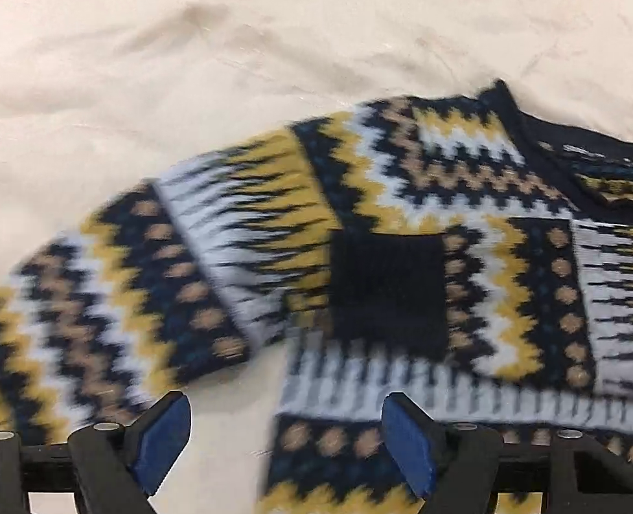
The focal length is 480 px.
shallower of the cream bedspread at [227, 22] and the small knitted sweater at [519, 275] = the small knitted sweater
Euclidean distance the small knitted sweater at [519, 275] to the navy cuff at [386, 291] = 3.0 inches
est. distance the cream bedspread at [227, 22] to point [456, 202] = 9.3 inches
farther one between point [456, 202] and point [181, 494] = point [456, 202]
